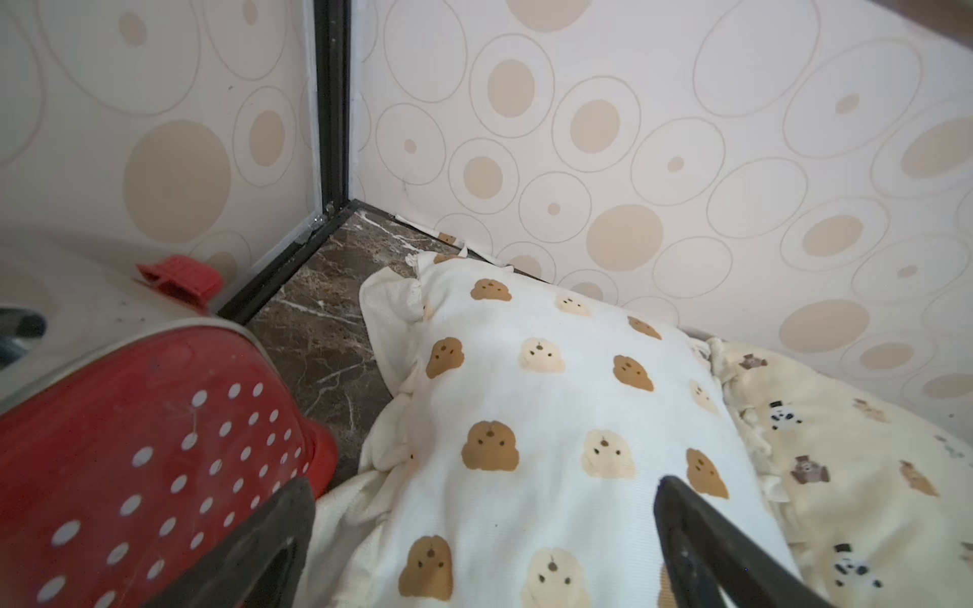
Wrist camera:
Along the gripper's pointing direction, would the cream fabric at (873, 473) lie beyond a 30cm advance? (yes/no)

no

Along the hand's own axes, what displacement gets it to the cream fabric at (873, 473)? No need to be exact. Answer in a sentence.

Shift 37cm right, 20cm down and 16cm forward.

